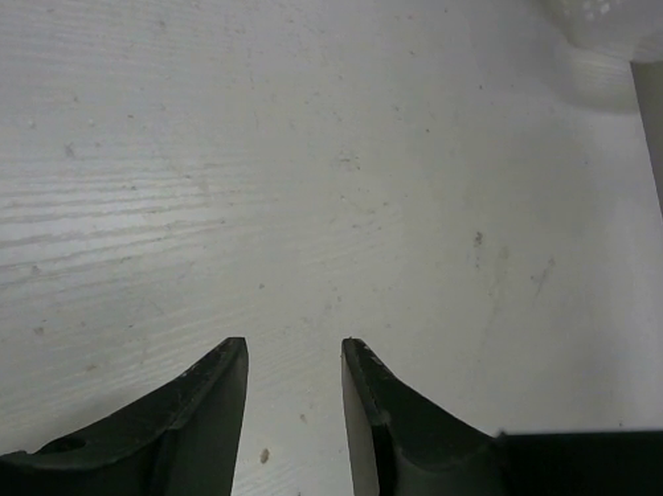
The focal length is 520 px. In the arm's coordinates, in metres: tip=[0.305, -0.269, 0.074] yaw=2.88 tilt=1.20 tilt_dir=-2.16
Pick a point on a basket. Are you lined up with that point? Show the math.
Basket: pixel (642, 15)
Spot straight below the gripper: (194, 361)
Offset right in the picture ≈ 0.339 m
Offset up in the picture ≈ 0.284 m
Picture right, in the arm's axes = (cos(yaw), sin(yaw)) = (cos(2.88), sin(2.88)) = (-0.966, 0.259)
Picture up, in the arm's axes = (-sin(yaw), cos(yaw)) = (-0.259, -0.966)
Move = offset right · picture right + offset up · picture up = 0.339 · (-0.966, 0.259) + 0.284 · (-0.259, -0.966) = (-0.401, -0.187) m
New position = tip + move = (0.305, -0.269) + (-0.401, -0.187) = (-0.096, -0.456) m
Length of the move = √((-0.401)² + (-0.187)²) = 0.442 m
Lined up (within 0.02 m)? 0.442 ≥ 0.02, so no
